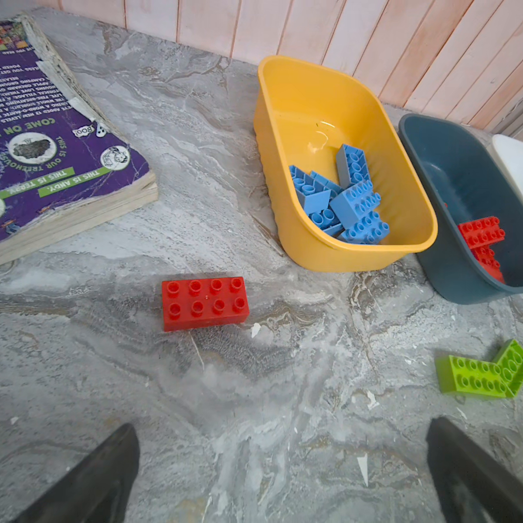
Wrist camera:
- the studs-up red brick seen at x=205, y=302 from gripper fingertips: 148mm.
- the blue brick seen at x=351, y=162 from gripper fingertips: 336mm.
- the yellow tub seen at x=319, y=111 from gripper fingertips: 399mm.
